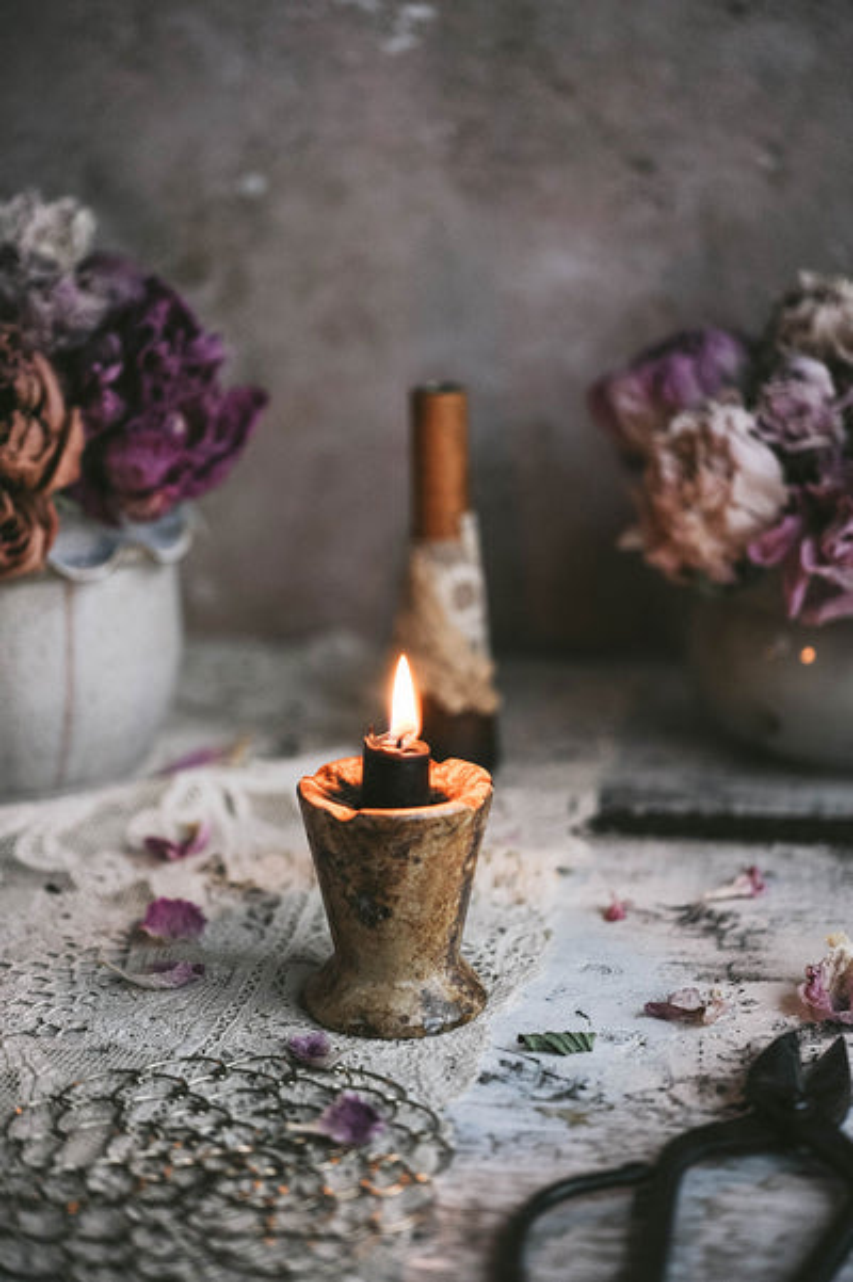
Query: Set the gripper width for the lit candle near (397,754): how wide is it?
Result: About 0.020m.
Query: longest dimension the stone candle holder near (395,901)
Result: About 0.087m.
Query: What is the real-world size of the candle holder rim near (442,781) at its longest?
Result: About 0.060m.
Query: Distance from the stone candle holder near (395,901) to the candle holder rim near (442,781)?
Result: About 0.044m.
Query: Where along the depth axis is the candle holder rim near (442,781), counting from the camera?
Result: About 0.639m.
